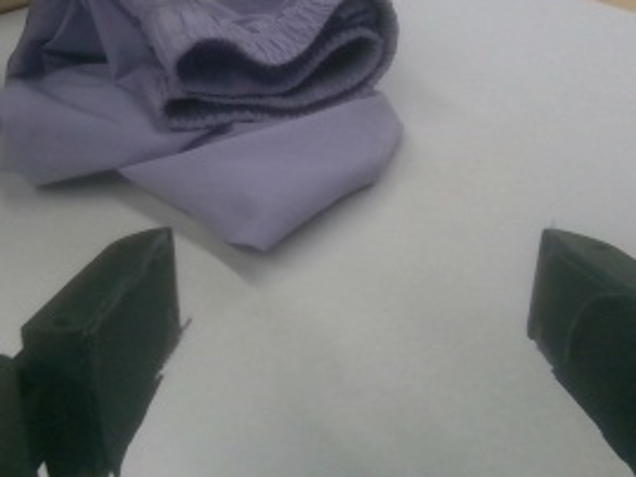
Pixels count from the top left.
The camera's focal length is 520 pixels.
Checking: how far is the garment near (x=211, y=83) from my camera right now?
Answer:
230 mm.
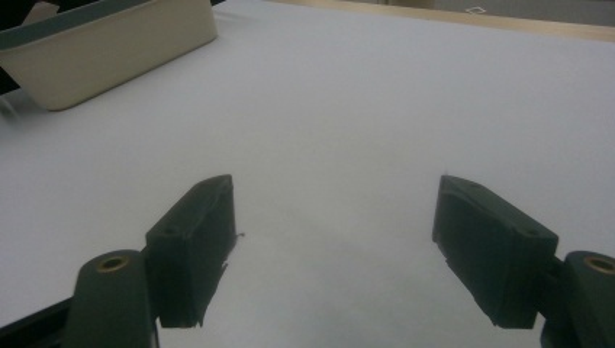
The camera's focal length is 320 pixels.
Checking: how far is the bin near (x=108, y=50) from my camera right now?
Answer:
364 mm.
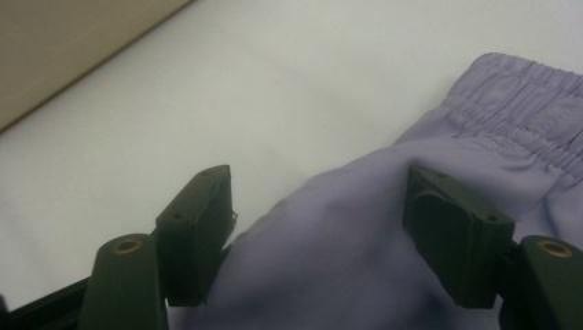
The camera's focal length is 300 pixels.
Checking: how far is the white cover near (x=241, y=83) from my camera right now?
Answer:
170 mm.
